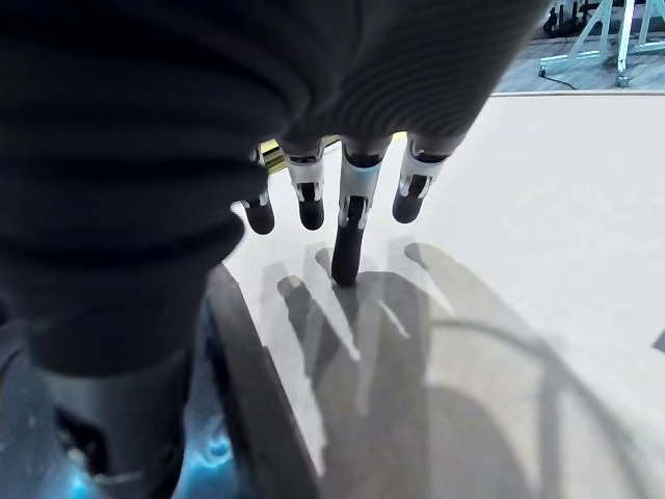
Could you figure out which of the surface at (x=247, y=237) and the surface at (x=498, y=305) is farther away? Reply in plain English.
The surface at (x=247, y=237) is the more distant one.
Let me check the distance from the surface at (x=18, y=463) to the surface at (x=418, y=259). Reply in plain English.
Somewhere around 174mm.
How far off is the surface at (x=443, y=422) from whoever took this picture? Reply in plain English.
The depth is 105mm.
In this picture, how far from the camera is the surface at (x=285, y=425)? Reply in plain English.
Roughly 107mm from the viewpoint.
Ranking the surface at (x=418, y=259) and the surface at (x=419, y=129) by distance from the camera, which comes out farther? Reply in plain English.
That's the surface at (x=418, y=259).
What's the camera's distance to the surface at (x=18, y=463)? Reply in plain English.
Depth: 107mm.
